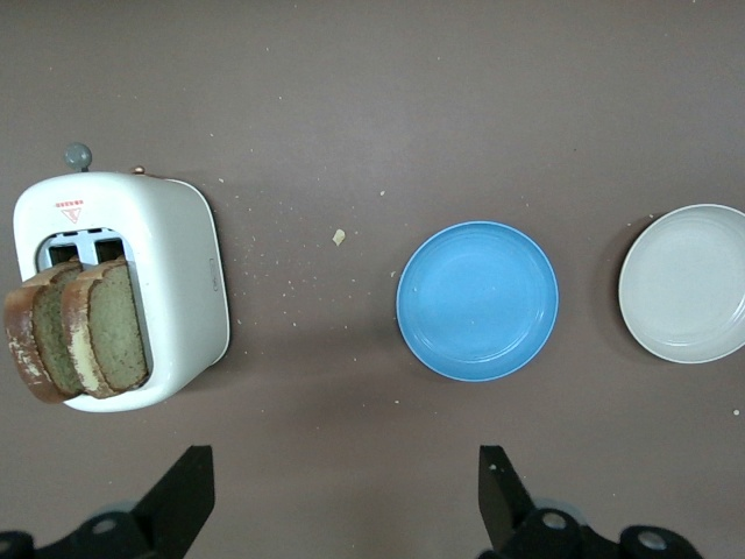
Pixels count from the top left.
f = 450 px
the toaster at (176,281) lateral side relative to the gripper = left
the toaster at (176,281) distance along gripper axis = 267 mm
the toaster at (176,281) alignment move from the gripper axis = 180 mm to the left / 42 mm up
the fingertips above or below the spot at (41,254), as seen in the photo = below
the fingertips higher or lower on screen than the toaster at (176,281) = lower
